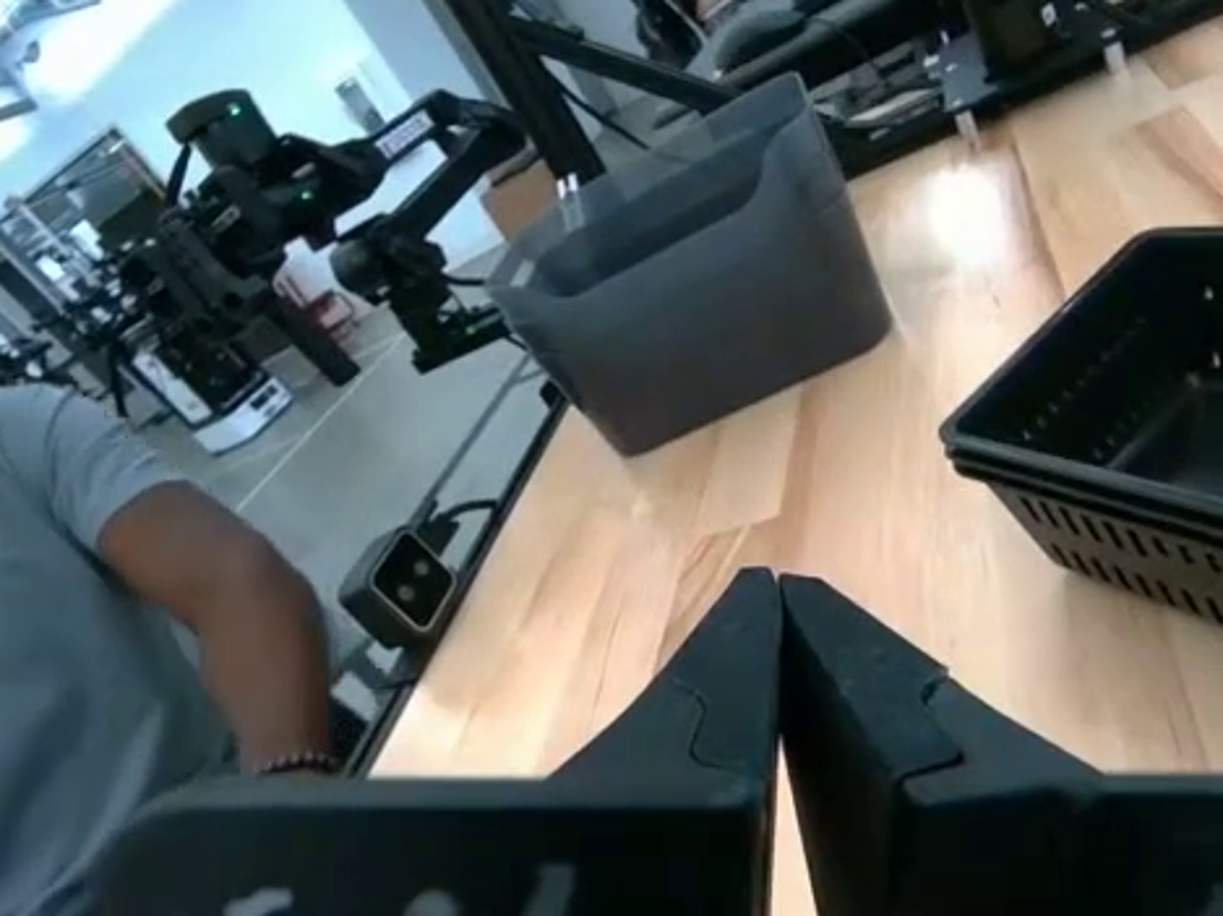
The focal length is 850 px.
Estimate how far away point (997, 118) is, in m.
0.635
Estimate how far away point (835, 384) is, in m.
0.448
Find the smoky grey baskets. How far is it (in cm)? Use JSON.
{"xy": [697, 277], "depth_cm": 42.8}
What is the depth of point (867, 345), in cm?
45.9
